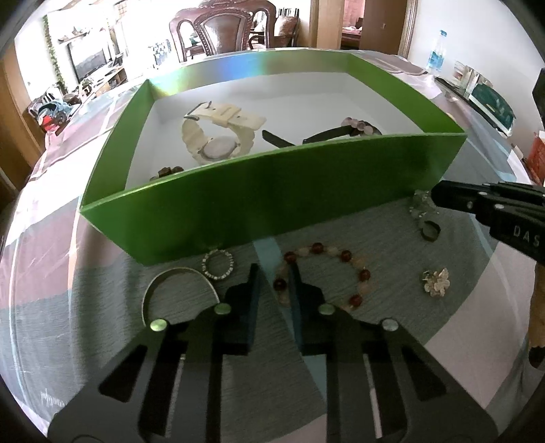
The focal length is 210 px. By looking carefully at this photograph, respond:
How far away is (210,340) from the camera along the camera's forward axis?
60 mm

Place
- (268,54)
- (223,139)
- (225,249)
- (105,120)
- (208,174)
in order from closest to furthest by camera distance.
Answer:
(208,174) → (225,249) → (223,139) → (268,54) → (105,120)

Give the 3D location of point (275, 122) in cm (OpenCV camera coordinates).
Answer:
(0.3, -10.3, 21.5)

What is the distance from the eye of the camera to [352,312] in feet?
0.372

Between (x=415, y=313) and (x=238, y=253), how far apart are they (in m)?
0.131

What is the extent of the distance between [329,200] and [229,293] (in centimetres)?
7.9

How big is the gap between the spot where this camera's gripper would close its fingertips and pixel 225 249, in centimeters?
3.5

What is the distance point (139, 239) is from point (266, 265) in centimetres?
8.0

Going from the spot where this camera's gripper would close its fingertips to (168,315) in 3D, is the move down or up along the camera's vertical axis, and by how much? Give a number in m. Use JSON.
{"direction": "down", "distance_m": 0.028}

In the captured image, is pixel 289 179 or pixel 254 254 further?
pixel 254 254

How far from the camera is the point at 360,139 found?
0.088m

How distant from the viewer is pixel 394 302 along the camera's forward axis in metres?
0.114

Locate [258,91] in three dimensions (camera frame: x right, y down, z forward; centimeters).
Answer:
(-1.8, -16.3, 23.7)

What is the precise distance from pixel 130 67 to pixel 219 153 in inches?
193.00

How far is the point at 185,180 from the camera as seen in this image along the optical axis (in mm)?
80

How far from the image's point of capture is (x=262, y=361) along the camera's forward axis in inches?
3.89

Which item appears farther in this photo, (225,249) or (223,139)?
(223,139)

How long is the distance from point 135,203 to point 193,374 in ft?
0.242

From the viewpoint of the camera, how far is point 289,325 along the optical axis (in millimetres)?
111

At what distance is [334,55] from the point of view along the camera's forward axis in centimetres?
21.3

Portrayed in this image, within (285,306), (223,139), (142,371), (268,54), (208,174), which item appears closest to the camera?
(142,371)

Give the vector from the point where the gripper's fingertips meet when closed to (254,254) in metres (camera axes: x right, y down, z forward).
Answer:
(-0.012, -0.010, 0.006)

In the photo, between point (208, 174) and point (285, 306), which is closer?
point (208, 174)

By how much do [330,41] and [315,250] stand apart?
2279mm

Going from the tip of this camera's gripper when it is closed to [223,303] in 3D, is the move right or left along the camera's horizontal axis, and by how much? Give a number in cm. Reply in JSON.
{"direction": "left", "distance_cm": 2.1}

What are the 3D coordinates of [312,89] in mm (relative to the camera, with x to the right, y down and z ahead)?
(55, -178, 251)

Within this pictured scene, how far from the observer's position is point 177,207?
91 millimetres
